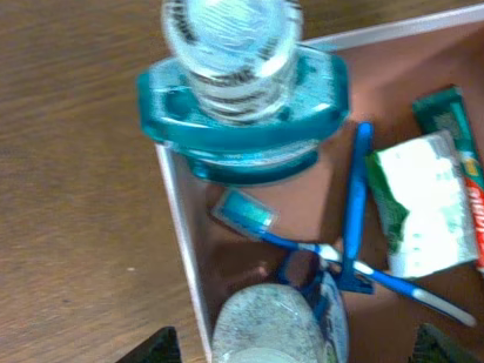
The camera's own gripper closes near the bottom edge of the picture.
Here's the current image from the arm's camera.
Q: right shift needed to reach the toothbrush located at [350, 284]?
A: Yes.
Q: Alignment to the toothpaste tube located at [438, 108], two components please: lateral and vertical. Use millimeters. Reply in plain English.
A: 96 millimetres to the right and 20 millimetres up, then it's aligned.
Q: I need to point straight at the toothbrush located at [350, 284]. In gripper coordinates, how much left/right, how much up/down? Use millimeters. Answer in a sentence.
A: The in-plane displacement from the gripper axis to the toothbrush located at [350, 284] amounts to 33 millimetres to the right and 82 millimetres down.
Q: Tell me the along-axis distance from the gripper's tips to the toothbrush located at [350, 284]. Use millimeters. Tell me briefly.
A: Approximately 134 millimetres.
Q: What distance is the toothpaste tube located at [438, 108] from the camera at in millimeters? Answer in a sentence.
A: It's 262 millimetres away.
